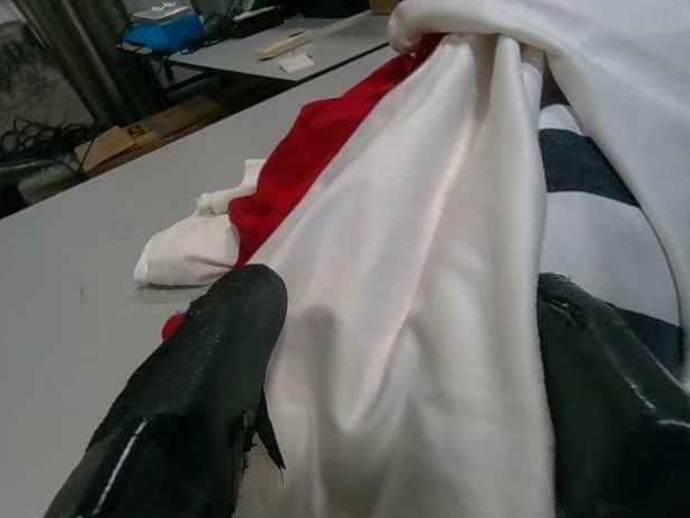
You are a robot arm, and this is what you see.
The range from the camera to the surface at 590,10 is 12.7 centimetres.
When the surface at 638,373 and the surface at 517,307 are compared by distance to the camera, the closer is the surface at 638,373.
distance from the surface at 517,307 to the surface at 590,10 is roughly 9.8 centimetres
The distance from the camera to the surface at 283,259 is 11.2 centimetres.
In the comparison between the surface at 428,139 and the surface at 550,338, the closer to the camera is the surface at 550,338.
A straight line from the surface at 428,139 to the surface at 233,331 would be 7.6 centimetres long.
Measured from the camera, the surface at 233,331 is 7.6 centimetres away.
